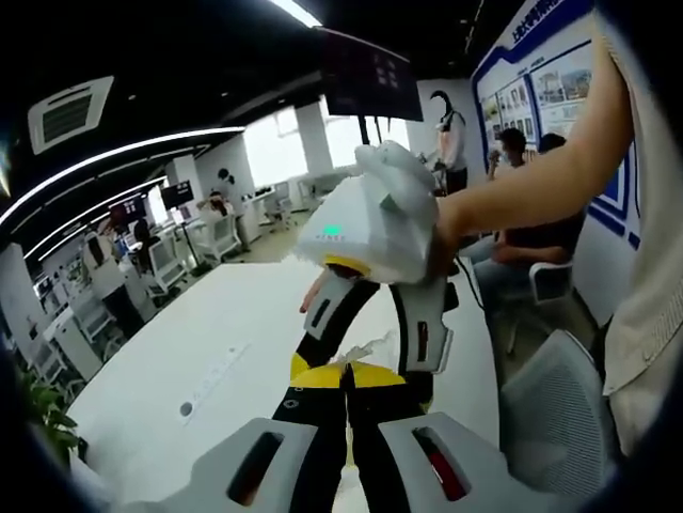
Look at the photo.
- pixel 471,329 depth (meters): 0.42
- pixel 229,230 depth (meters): 2.83
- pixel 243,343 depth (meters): 0.53
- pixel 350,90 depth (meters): 0.60
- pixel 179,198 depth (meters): 2.80
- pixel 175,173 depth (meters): 4.73
